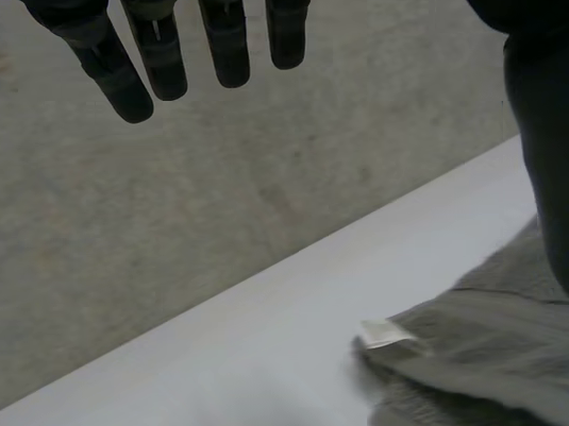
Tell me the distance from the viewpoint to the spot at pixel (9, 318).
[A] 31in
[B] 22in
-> [B]
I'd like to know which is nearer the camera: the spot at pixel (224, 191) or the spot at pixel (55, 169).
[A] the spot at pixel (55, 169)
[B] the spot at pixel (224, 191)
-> [A]
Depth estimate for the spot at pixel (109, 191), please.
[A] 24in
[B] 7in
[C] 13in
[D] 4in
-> [A]
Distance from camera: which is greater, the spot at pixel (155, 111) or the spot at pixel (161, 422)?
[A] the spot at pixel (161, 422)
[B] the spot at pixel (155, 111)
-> [B]
